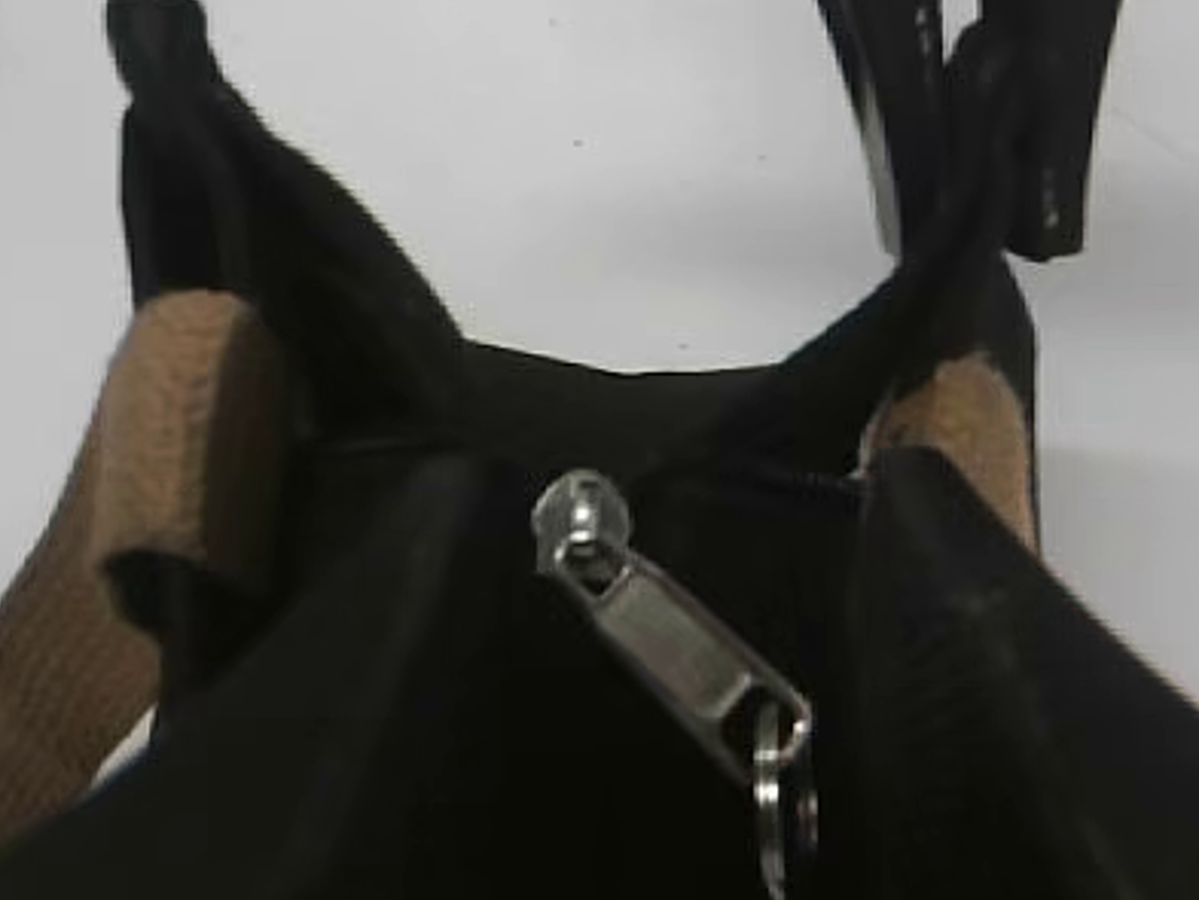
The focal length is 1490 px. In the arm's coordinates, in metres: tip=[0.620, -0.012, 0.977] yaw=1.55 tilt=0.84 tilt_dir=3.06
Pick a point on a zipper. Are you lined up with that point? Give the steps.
Zipper: at (739, 715)
Where the gripper would land if it went straight down: (598, 792)
Error right in the image ≈ 0.007 m
Error up in the image ≈ -0.007 m, after correcting for the viewing angle (in raw pixels, the point is above the landing spot)
Image right, in the arm's axes = (cos(yaw), sin(yaw)) = (cos(1.55), sin(1.55)) = (0.021, 1.000)
Image up, in the arm's axes = (-sin(yaw), cos(yaw)) = (-1.000, 0.021)
Move = error right × image right + error up × image up = 0.007 × (0.021, 1.000) + (-0.007) × (-1.000, 0.021) = (0.007, 0.007) m
Target = tip + move = (0.620, -0.012) + (0.007, 0.007) = (0.627, -0.005) m
Length of the move = √(0.007² + 0.007²) = 0.010 m
Lined up (within 0.02 m)? 0.010 < 0.02, so yes
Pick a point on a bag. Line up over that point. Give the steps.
Bag: at (462, 806)
Where the gripper would land if it went straight down: (598, 792)
Error right in the image ≈ -0.017 m
Error up in the image ≈ -0.017 m
Image right, in the arm's axes = (cos(yaw), sin(yaw)) = (cos(1.55), sin(1.55)) = (0.021, 1.000)
Image up, in the arm's axes = (-sin(yaw), cos(yaw)) = (-1.000, 0.021)
Move = error right × image right + error up × image up = -0.017 × (0.021, 1.000) + (-0.017) × (-1.000, 0.021) = (0.017, -0.017) m
Target = tip + move = (0.620, -0.012) + (0.017, -0.017) = (0.637, -0.029) m
Length of the move = √(0.017² + (-0.017)²) = 0.024 m
Lined up before the move (within 0.02 m)? 0.024 ≥ 0.02, so no
